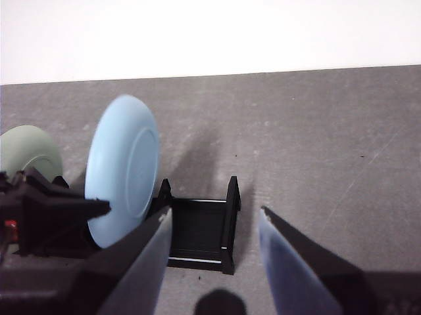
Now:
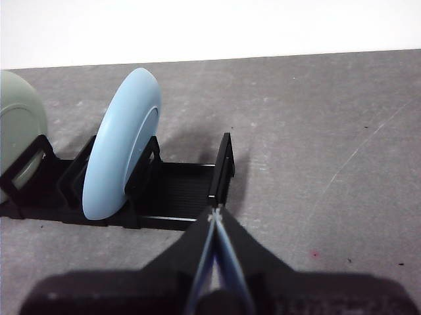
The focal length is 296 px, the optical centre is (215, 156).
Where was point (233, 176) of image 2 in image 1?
[239, 210]
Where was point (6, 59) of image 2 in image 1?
[6, 75]
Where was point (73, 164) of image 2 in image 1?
hidden
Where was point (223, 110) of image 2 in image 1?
[227, 135]
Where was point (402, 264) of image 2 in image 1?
hidden
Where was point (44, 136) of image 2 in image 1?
[61, 176]
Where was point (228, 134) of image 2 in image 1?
[235, 176]
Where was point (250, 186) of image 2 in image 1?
[256, 221]
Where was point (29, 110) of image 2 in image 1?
[46, 158]
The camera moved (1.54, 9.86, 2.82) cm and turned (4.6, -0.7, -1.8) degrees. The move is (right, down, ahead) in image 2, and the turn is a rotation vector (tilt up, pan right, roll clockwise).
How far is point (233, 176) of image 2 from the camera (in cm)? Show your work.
In image 1: (239, 210)
Lens distortion: small
With the camera's turn undone = (239, 210) rotated by (-4.6, 0.7, 1.8) degrees = (241, 236)
Shift in y = 236 - 176 = 60 px
Pixels from centre = 236 - 156 = 80 px
Depth = (focal length * move down - pixels from centre * move ahead) / shift = (296 * 9.86 - 80 * 2.82) / 60 = (2918.56 - 225.6) / 60 = 2692.96 / 60 = 44.9 cm
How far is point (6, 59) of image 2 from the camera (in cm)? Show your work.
In image 1: (6, 75)
Lens distortion: small
With the camera's turn undone = (6, 75) rotated by (-4.6, 0.7, 1.8) degrees = (17, 94)
Shift in y = 94 - 59 = 35 px
Pixels from centre = 94 - 156 = -62 px
Depth = (focal length * move down - pixels from centre * move ahead) / shift = (296 * 9.86 - (-62) * 2.82) / 35 = (2918.56 - (-174.84)) / 35 = 3093.4 / 35 = 88.4 cm
